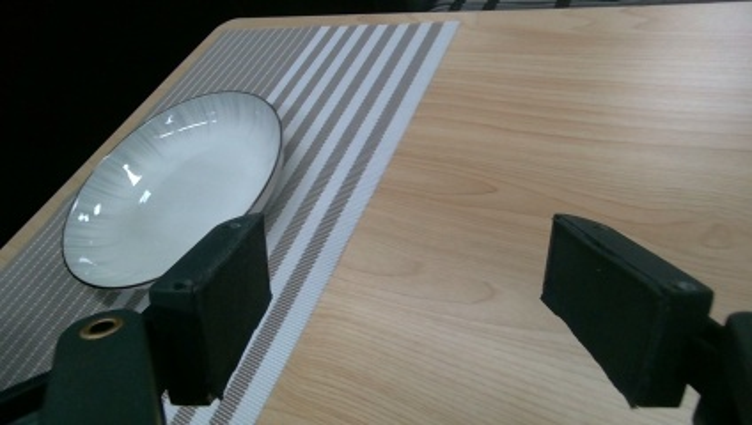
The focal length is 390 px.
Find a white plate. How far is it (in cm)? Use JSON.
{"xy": [188, 172], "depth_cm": 32.7}
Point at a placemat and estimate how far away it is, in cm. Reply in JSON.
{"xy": [343, 77], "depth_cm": 34.0}
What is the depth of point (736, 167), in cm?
19.6
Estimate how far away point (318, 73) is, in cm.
35.6
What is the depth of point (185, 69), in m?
0.440
